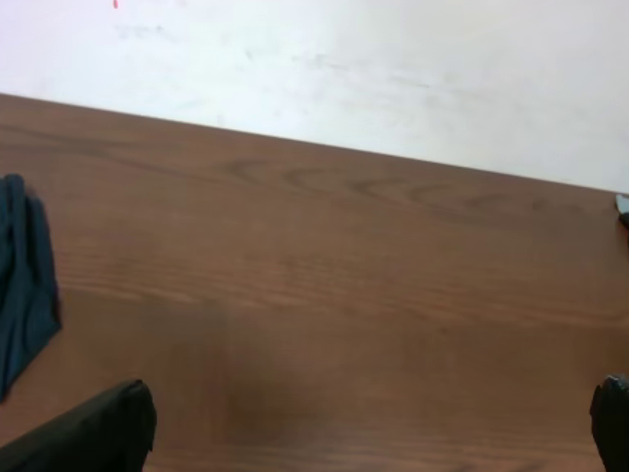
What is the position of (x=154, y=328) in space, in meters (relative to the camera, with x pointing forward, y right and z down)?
(0.512, -0.164, 0.097)

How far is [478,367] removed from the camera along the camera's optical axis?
540mm

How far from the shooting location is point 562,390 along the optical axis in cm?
53.5

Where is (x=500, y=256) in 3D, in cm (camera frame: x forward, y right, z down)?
(68.6, 28.4, 3.2)

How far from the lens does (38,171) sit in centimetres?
64.6

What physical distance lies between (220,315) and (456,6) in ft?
1.740

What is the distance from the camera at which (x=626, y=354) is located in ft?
1.936

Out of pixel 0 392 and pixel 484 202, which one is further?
pixel 484 202

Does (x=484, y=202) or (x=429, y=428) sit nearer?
(x=429, y=428)

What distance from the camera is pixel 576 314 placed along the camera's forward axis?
629 mm

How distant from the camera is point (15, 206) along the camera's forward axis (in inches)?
21.15

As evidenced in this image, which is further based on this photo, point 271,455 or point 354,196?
point 354,196

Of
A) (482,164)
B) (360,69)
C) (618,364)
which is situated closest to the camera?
(618,364)

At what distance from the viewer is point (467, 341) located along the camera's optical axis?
563 mm

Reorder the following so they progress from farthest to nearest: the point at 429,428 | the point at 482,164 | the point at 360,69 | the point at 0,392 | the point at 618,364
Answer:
the point at 482,164 > the point at 360,69 > the point at 618,364 > the point at 429,428 > the point at 0,392

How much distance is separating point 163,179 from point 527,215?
587 millimetres

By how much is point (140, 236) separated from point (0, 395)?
0.722 feet

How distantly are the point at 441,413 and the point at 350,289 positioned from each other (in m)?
0.184

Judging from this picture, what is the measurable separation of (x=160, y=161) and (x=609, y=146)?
0.782 meters

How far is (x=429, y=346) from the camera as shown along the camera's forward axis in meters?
0.551

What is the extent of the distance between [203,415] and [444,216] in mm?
461

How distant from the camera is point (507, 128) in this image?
31.01 inches

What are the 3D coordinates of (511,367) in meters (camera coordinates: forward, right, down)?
(0.547, 0.242, 0.162)
